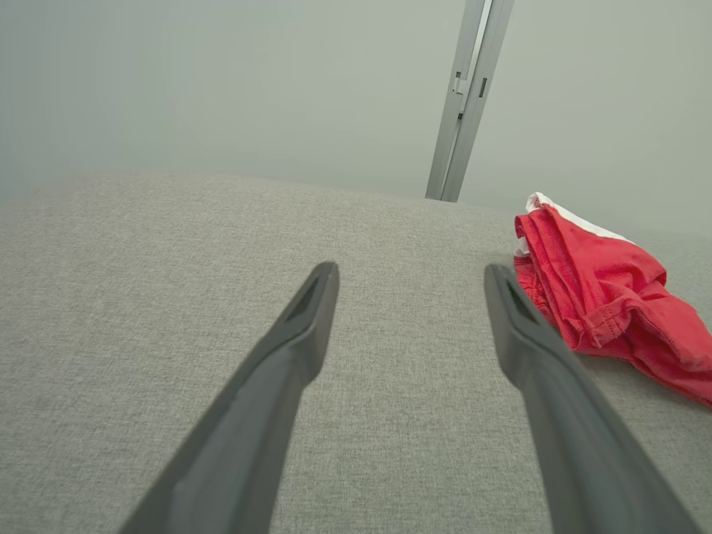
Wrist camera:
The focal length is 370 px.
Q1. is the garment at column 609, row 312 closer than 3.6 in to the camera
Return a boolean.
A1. False

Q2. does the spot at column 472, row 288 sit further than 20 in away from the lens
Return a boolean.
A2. False

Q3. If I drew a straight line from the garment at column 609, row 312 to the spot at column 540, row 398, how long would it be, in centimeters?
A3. 20.1

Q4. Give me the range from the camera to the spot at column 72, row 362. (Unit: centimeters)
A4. 22.7

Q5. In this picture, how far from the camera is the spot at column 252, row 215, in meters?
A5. 0.379

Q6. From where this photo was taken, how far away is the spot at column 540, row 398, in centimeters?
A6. 6.8

